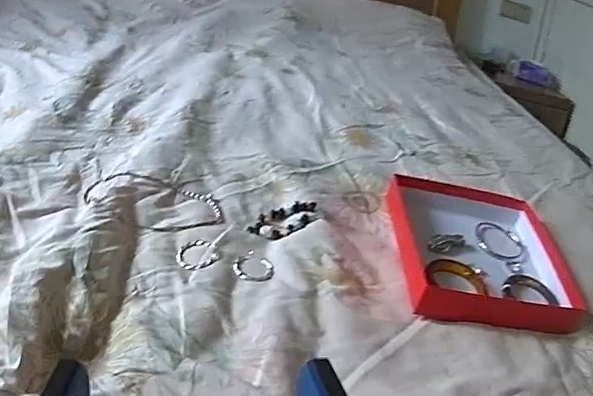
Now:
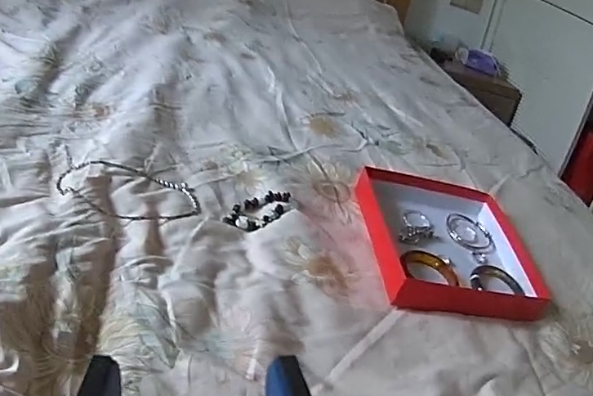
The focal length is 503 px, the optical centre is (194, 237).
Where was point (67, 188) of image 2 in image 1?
[92, 198]
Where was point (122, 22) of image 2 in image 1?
[166, 41]
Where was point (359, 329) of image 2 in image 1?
[377, 339]
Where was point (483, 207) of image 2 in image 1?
[520, 216]
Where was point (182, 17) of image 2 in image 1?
[226, 35]
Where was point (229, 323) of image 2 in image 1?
[242, 333]
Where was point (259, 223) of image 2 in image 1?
[283, 232]
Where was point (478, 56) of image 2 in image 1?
[529, 67]
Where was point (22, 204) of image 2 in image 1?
[49, 214]
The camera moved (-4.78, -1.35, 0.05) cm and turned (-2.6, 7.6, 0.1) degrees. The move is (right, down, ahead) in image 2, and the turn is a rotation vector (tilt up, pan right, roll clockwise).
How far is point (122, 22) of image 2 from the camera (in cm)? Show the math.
Same point in image 1: (166, 41)
Lens distortion: too large to triangulate
Depth ~ 112.1 cm
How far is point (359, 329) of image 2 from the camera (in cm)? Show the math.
Same point in image 1: (377, 339)
Lens distortion: too large to triangulate
Depth ~ 44.8 cm
